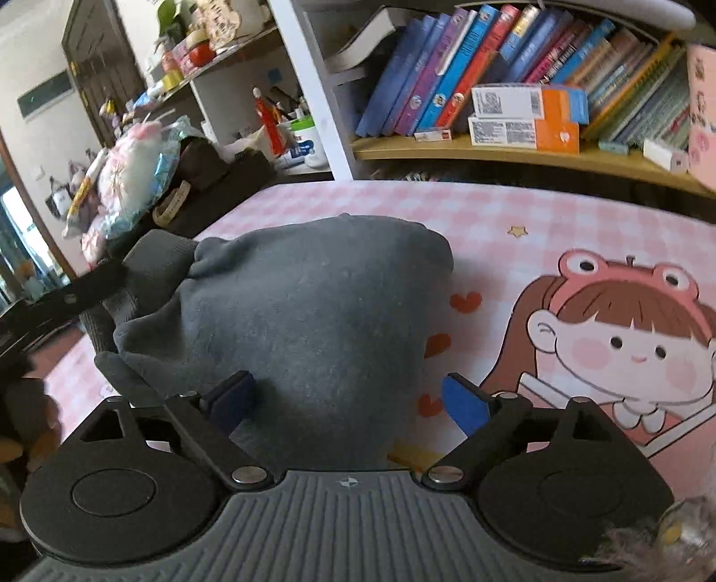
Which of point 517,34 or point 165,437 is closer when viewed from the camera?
point 165,437

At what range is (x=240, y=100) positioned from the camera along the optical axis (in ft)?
2.369

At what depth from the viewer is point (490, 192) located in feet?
1.142

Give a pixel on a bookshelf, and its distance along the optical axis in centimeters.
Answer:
(492, 152), 35.4 centimeters

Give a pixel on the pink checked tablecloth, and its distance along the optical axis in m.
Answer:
(515, 215), 0.300 m

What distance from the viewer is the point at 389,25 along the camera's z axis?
324 millimetres

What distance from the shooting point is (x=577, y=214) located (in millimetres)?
272

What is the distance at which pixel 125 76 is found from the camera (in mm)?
1092

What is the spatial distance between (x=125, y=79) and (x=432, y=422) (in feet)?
6.163

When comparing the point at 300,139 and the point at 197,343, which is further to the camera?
the point at 300,139

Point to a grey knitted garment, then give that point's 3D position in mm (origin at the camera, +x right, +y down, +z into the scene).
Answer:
(304, 323), at (-18, 10, 143)

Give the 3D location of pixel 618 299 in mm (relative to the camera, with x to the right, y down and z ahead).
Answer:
(198, 0, 185)

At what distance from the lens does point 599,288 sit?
0.199 meters

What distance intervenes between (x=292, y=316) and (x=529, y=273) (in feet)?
0.630

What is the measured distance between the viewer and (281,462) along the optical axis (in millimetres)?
112

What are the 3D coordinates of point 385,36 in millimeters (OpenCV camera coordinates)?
(51, -348, 342)

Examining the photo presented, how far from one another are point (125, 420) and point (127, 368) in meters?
0.081

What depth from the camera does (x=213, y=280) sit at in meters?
0.179

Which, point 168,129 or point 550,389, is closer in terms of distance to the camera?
point 550,389

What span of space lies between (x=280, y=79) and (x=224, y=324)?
86.1cm
